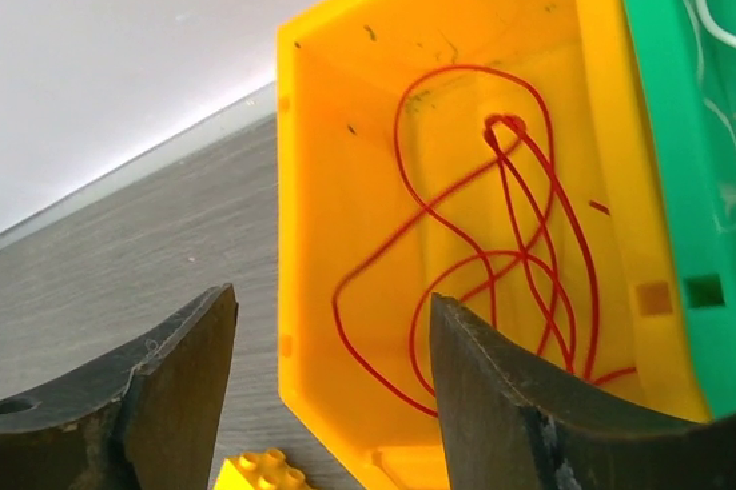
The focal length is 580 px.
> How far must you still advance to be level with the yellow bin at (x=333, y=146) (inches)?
About 3.4 in.
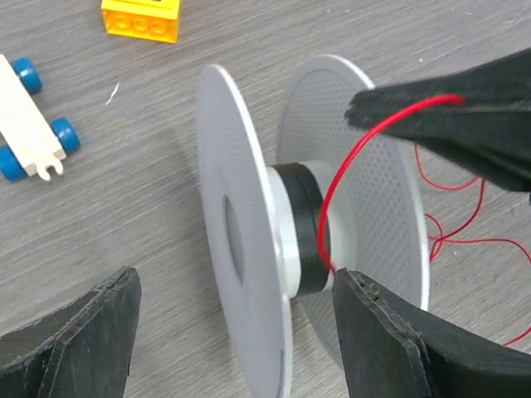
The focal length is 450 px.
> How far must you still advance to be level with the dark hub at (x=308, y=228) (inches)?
About 2.6 in.
